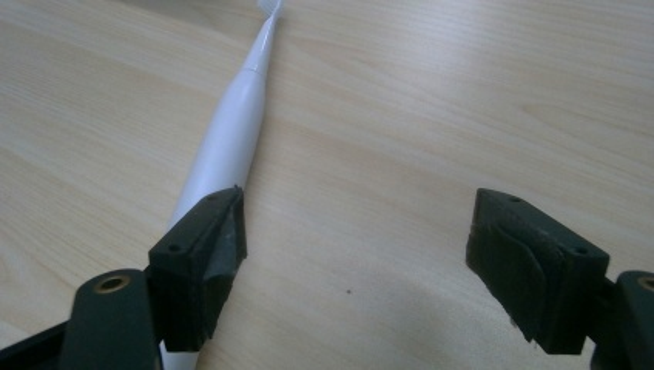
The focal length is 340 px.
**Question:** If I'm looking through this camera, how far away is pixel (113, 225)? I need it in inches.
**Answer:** 6.3 inches

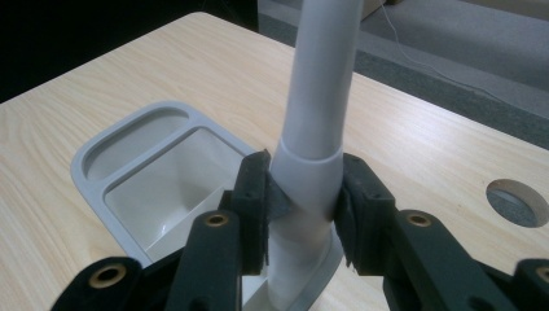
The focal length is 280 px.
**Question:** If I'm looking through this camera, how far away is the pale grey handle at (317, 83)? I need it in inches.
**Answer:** 2.8 inches

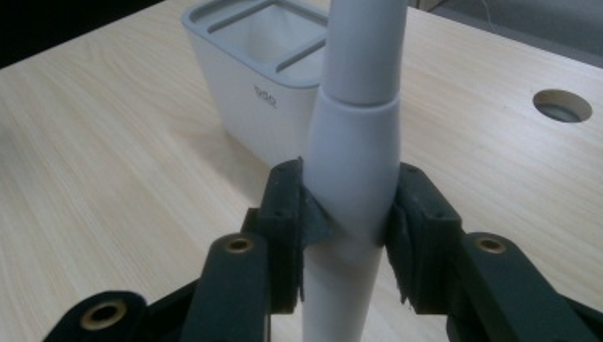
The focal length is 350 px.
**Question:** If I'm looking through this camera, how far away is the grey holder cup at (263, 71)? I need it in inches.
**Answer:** 8.1 inches

